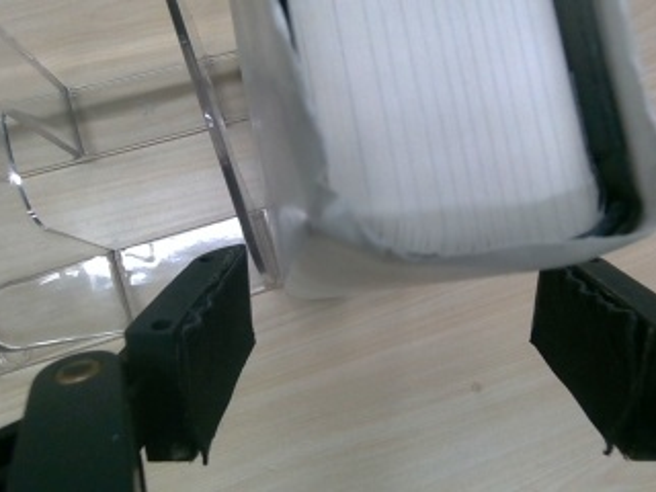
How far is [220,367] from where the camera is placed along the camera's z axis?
3.27 inches

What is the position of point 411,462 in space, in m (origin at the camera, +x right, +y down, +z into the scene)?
(0.048, 0.125, 0.254)

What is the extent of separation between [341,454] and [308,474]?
0.069ft

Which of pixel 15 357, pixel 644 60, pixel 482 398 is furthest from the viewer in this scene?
pixel 644 60

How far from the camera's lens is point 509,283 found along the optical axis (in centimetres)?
26.8

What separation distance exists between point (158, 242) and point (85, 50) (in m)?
0.118

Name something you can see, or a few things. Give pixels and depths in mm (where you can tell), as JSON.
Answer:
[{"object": "holder", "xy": [39, 206], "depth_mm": 245}, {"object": "pack", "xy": [447, 124]}]

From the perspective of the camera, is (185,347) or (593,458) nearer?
(185,347)

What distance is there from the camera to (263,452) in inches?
9.70

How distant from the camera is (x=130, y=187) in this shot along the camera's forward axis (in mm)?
250

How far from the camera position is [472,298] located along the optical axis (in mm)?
266

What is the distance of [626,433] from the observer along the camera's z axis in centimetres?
6.9

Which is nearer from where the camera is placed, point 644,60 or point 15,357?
point 15,357

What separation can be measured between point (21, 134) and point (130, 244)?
0.083 metres

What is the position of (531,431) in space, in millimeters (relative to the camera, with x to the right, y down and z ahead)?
(124, 112, 262)

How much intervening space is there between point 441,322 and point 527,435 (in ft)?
0.283

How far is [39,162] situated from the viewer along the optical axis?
0.247m

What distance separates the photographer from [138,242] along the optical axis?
0.813ft
